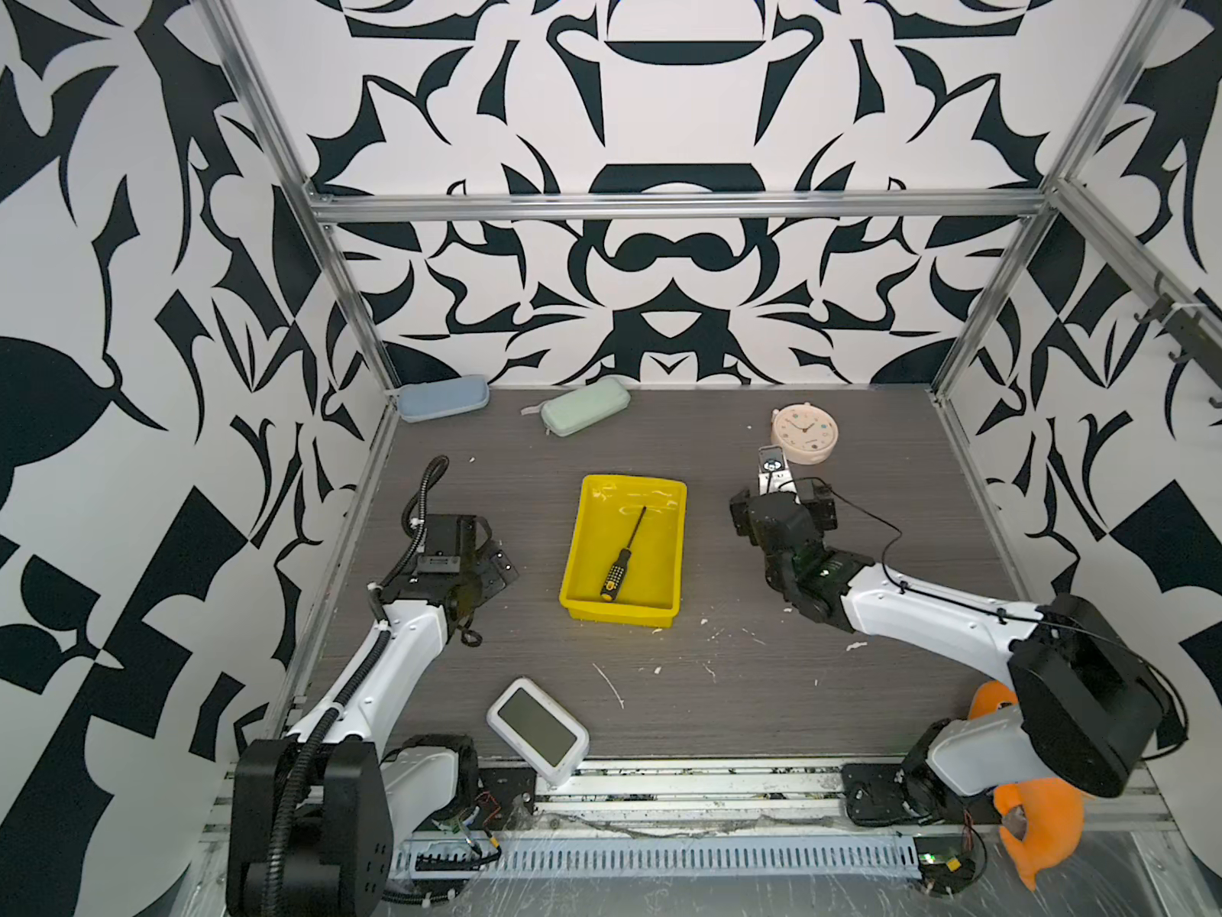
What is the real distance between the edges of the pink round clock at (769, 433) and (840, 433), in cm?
14.0
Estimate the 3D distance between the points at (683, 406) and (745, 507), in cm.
46.1
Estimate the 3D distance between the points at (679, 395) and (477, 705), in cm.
71.0
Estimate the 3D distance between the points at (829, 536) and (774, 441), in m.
0.365
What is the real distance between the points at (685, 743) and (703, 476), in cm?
46.9
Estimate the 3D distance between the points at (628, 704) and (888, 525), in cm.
44.2
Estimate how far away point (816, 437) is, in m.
1.122
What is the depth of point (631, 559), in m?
0.974
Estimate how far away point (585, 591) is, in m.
0.936
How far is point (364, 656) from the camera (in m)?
0.514
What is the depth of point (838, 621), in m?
0.634
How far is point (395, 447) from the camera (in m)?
1.210
